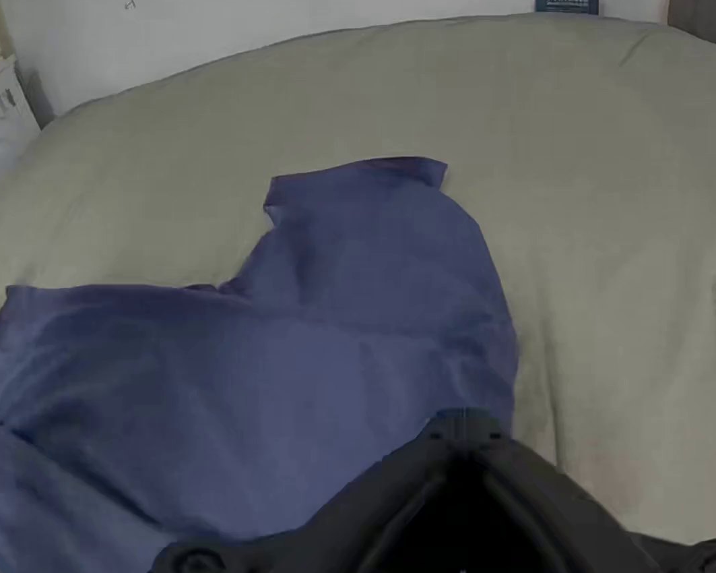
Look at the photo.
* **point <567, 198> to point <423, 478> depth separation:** 195 mm
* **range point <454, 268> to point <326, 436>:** 124 mm
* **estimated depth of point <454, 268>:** 231 mm
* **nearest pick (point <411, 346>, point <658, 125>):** point <411, 346>
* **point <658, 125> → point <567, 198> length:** 185 mm
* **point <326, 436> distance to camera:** 191 mm
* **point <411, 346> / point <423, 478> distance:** 128 mm
